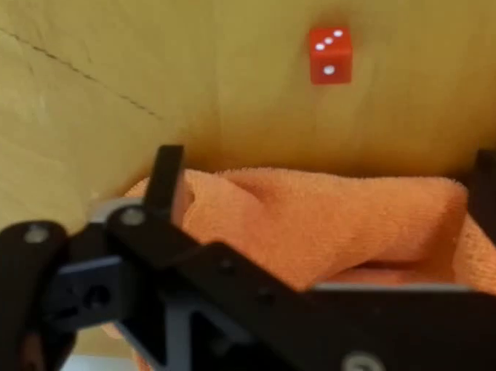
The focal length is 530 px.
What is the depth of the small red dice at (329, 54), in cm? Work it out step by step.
Real size ≈ 2.3 cm
Edge pixels: (329, 26), (331, 84)
Size in pixels = √((331 - 329)² + (84 - 26)²) = 58 px
Distance = focal length · real size / size in pixels = 530 · 2.3 / 58 = 21.0 cm
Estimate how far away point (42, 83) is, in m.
0.229
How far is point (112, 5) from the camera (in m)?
0.199
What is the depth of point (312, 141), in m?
0.244
